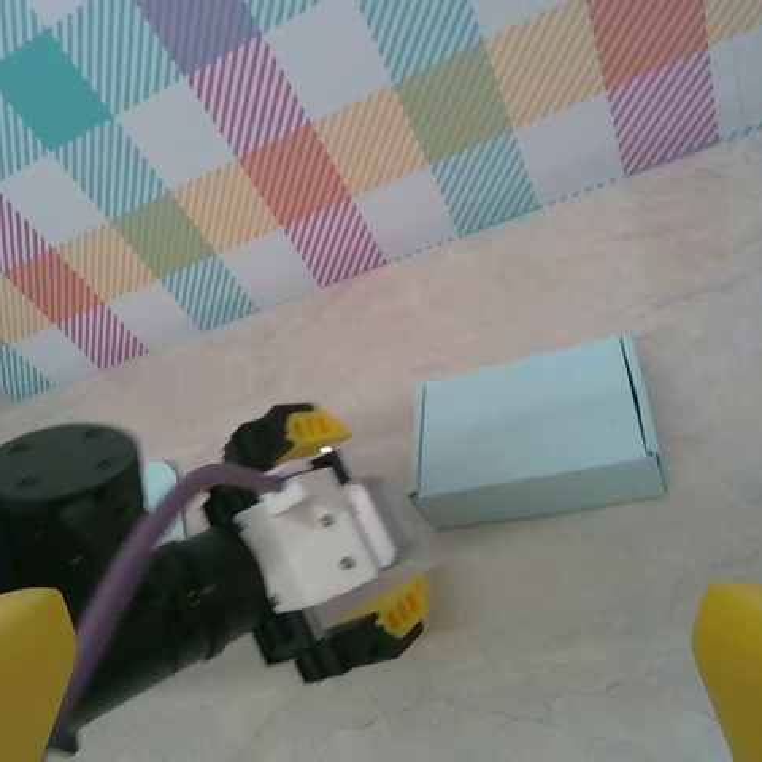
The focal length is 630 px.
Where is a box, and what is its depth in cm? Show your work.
Location: (545, 435)
Opposite edges: (416, 451), (650, 415)
Apparent size = sqrt((650 - 416)**2 + (451 - 415)**2) = 237 px
True size ~ 15.0 cm
Distance from the camera = focal length * true size / apparent size = 630 * 15.0 / 237 = 39.9 cm
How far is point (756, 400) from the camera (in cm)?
38.9
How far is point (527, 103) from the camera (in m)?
0.581
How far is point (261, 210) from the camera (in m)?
0.676
